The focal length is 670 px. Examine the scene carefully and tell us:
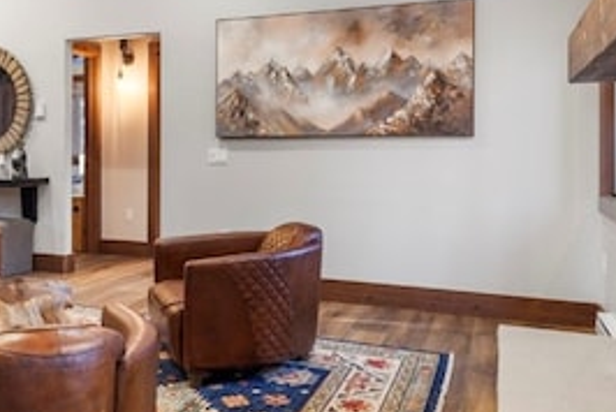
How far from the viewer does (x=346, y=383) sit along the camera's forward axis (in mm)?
3348

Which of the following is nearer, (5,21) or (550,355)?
(550,355)

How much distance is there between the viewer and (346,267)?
5.10 m

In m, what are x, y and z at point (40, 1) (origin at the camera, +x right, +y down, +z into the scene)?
(-2.42, -1.86, 5.59)

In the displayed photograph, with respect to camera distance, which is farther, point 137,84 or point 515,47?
point 137,84

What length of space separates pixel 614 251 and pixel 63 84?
4.32m

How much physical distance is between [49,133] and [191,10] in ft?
5.68

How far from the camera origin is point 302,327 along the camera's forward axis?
3.44 metres

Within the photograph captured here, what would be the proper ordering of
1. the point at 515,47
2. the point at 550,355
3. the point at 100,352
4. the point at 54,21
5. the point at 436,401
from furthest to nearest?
the point at 54,21 → the point at 515,47 → the point at 436,401 → the point at 550,355 → the point at 100,352

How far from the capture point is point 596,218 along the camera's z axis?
4625 millimetres

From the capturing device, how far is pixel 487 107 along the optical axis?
4.74 meters

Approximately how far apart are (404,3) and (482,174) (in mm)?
1292

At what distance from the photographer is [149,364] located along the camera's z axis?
1682 millimetres

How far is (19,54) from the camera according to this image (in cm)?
568

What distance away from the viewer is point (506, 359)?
8.67 ft

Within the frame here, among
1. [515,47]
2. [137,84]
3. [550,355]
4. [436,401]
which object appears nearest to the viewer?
[550,355]

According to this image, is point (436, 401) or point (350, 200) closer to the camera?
point (436, 401)

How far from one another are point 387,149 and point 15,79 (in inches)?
134

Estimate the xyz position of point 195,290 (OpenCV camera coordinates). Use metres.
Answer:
(-0.54, 0.39, 3.09)

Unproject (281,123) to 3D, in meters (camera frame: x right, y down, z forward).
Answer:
(-0.23, -0.63, 5.09)

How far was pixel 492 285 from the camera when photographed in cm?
484

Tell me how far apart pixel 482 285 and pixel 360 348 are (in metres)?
1.29

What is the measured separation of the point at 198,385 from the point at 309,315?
26.7 inches
